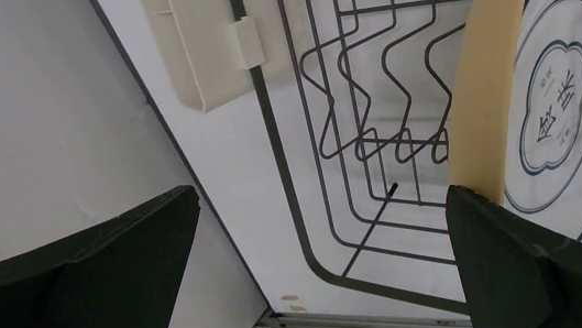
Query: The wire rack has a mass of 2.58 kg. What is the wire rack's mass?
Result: 2.58 kg
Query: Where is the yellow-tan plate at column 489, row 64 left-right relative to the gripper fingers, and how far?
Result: The arm's lateral step to align the jaws with the yellow-tan plate at column 489, row 64 is 5cm right.
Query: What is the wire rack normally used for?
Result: Drying dishes
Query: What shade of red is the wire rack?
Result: It's not red; it's dark grey.
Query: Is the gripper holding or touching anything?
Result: The right finger appears to be against the tan object, but the gripper's jaws are open and not clearly gripping it.
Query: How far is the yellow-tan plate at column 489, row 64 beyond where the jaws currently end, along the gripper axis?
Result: The axial distance from the jaws to the yellow-tan plate at column 489, row 64 is 2cm.
